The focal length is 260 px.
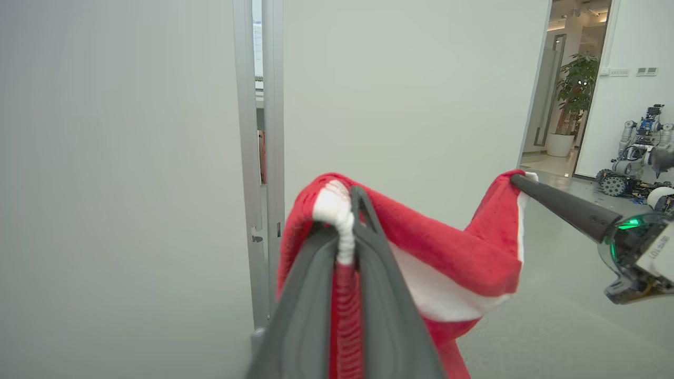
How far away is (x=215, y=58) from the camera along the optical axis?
434 millimetres

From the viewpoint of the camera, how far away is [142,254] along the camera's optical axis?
0.443 metres

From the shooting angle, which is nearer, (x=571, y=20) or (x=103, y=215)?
(x=103, y=215)

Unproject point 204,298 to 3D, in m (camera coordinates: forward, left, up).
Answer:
(0.516, 0.269, -0.239)

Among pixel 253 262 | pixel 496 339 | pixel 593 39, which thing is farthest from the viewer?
pixel 593 39

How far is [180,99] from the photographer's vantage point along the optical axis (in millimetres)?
422

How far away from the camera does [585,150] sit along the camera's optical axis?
3.328m

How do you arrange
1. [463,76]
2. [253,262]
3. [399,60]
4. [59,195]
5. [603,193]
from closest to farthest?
[59,195] < [253,262] < [399,60] < [463,76] < [603,193]

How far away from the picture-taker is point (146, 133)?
40.9 cm

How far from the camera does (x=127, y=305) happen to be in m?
0.448

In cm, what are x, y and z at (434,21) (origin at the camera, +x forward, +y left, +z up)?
(64.3, -25.0, 40.8)

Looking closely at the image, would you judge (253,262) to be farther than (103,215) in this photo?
Yes

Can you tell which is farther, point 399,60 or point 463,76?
point 463,76

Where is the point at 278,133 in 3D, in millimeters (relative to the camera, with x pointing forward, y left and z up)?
(517, 117, 97)

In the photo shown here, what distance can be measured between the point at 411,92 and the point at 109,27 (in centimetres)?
60.4

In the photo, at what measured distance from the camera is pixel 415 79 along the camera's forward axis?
65.3 cm

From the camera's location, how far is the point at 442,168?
2.552ft

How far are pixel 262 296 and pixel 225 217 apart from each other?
21.3 cm

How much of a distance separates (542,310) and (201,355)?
2.433ft

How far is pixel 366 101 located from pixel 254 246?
0.410m

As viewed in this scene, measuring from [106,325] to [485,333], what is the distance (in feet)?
2.254

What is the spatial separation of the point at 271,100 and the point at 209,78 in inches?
4.42

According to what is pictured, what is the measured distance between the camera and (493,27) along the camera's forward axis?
0.753m
